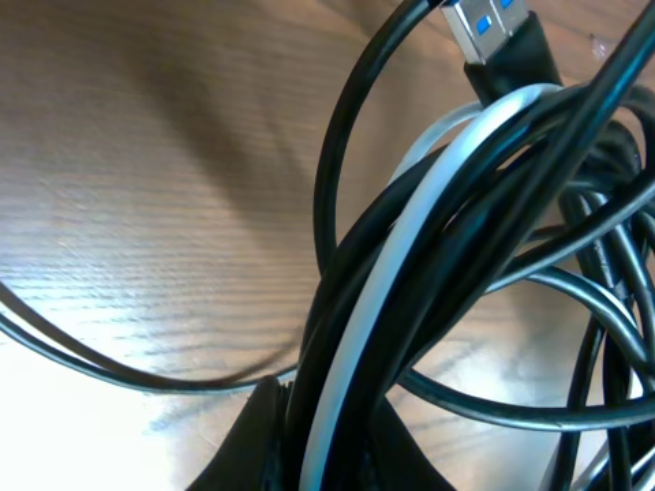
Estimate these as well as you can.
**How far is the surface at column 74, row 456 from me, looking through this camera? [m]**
0.188

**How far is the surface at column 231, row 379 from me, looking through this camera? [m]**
0.221

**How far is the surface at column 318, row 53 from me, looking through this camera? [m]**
0.210

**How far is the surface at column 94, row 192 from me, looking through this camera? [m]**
0.171

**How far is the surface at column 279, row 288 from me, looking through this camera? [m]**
0.226

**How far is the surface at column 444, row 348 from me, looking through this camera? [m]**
0.305

